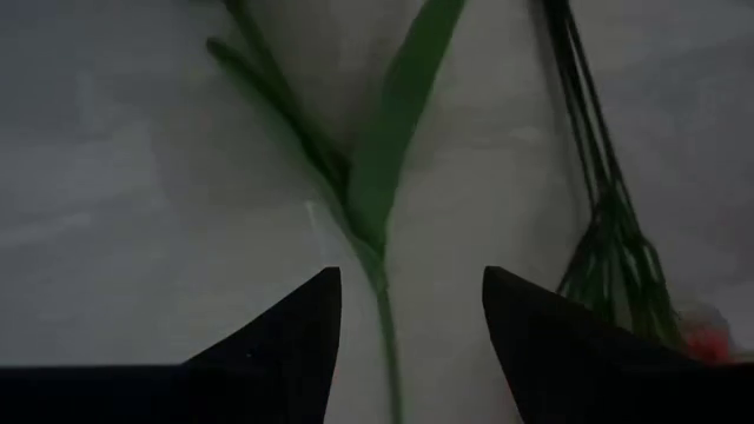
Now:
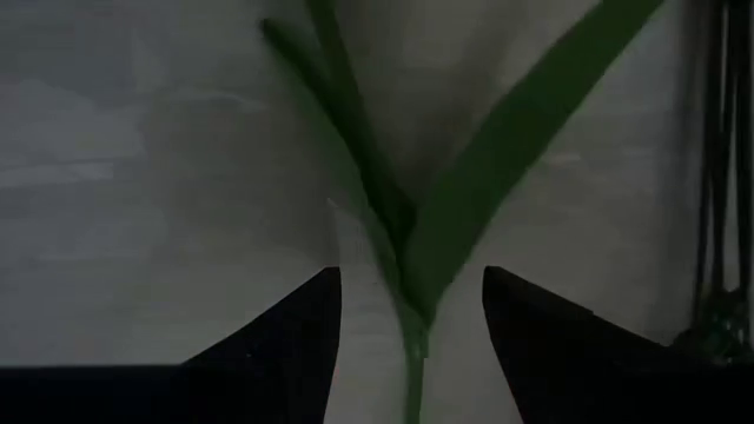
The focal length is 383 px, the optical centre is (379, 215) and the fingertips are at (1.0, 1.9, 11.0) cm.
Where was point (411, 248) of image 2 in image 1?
[352, 193]
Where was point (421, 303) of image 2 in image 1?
[370, 238]
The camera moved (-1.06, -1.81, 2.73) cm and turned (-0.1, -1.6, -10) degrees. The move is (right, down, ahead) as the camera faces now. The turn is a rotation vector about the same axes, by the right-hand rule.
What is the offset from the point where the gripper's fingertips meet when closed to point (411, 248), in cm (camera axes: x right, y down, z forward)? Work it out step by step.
In image 1: (352, 193)
Lens distortion: small
With the camera's turn undone = (352, 193) rotated by (0.1, 1.6, 10) degrees = (367, 189)
Parallax in y = 189 - 248 = -59 px
Pixels from centre = 189 - 215 = -26 px
Depth = (focal length * move down - pixels from centre * move ahead) / parallax = (383 * (-1.81) - (-26) * 2.73) / (-59) = (-693.23 - (-70.98)) / (-59) = -622.25 / (-59) = 10.5 cm
Right of the camera = (x - centre x) * depth / focal length = (411 - 379) * 10.5 / 383 = 0.9 cm
Down from the camera = (y - centre y) * depth / focal length = (248 - 215) * 10.5 / 383 = 0.9 cm
From the fingertips = (right, down, depth) - fingertips = (0.9, 0.9, 10.5) - (1.0, 1.9, 11.0) = (-0.1, -1.0, -0.5) cm
If I closed now, would that point be between the fingertips? maybe
